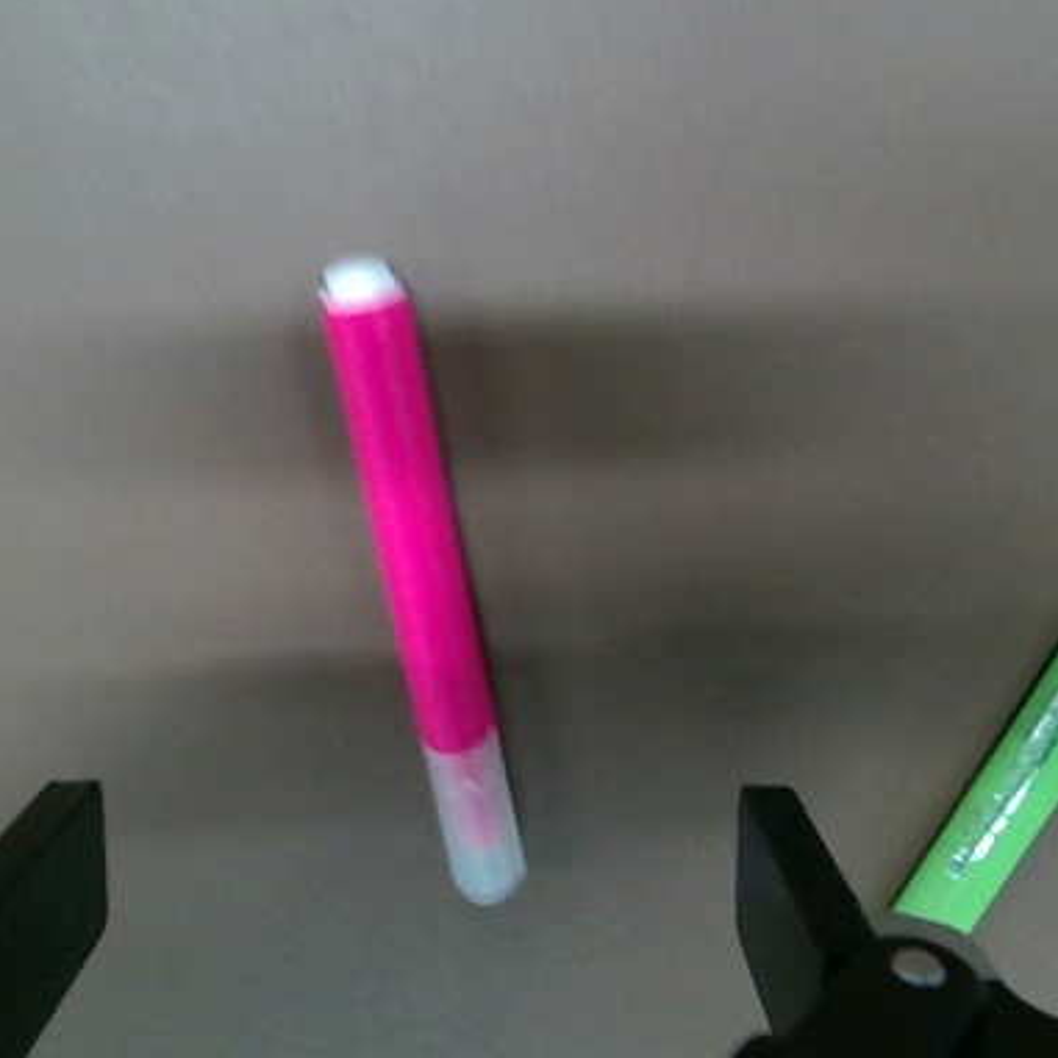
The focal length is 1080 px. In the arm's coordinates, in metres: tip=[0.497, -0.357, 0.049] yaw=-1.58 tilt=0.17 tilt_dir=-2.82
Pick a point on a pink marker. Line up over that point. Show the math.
Pink marker: pixel (417, 573)
Where the gripper would land: (425, 661)
Offset right in the image ≈ 0.000 m
Offset up in the image ≈ 0.019 m
Image right, in the arm's axes = (cos(yaw), sin(yaw)) = (cos(-1.58), sin(-1.58)) = (-0.009, -1.000)
Image up, in the arm's axes = (-sin(yaw), cos(yaw)) = (1.000, -0.009)
Move = offset right * image right + offset up * image up = 0.000 * (-0.009, -1.000) + 0.019 * (1.000, -0.009) = (0.019, 0.000) m
Target = tip + move = (0.497, -0.357) + (0.019, 0.000) = (0.516, -0.357) m
Length of the move = sqrt(0.019^2 + 0.000^2) = 0.019 m
Lined up before moving (within 0.02 m)? 0.019 < 0.02, so yes
